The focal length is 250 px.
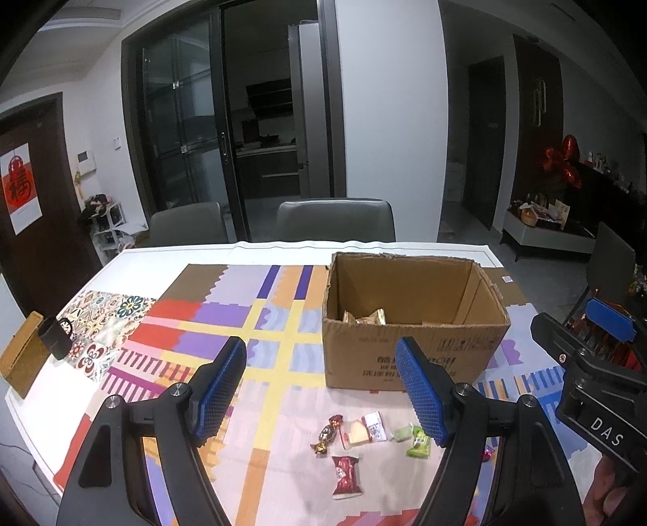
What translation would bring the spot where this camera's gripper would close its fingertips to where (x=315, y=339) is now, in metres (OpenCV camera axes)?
(-0.008, 0.080, 0.304)

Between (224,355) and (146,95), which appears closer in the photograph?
(224,355)

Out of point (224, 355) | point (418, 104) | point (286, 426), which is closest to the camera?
point (224, 355)

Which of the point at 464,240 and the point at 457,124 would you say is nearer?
the point at 464,240

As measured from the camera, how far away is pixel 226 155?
1.393 m

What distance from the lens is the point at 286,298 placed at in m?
0.536

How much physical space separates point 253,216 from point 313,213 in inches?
90.64

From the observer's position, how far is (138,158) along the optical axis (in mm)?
1348

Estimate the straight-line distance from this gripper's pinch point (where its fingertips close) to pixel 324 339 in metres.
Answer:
0.155

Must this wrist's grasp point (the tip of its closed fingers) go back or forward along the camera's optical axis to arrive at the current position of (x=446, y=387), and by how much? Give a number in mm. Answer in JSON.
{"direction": "back", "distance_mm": 55}

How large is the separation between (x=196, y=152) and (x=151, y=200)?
58.4cm

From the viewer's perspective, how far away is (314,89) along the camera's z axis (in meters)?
1.172

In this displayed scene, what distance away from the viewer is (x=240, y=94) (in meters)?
2.705

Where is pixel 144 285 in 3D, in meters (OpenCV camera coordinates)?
(-0.532, 0.031, 0.620)

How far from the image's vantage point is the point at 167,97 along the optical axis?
45.83 inches

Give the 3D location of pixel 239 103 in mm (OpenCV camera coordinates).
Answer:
(-1157, -2443, 2801)

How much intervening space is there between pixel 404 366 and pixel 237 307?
1.543 ft

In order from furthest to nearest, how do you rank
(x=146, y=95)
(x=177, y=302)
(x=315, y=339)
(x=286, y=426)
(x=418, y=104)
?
(x=146, y=95) → (x=418, y=104) → (x=177, y=302) → (x=315, y=339) → (x=286, y=426)

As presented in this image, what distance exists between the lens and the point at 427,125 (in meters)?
1.098

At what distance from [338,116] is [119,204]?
1859mm

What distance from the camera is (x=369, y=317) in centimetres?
40.7

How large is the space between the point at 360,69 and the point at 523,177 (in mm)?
1954

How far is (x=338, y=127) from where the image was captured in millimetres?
1177

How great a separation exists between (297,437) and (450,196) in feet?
12.101

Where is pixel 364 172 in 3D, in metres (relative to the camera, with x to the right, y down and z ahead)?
(0.253, -0.578, 1.313)

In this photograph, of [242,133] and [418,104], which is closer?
[418,104]

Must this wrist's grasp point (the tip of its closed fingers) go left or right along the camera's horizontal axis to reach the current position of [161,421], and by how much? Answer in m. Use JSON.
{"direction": "left", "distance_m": 0.050}
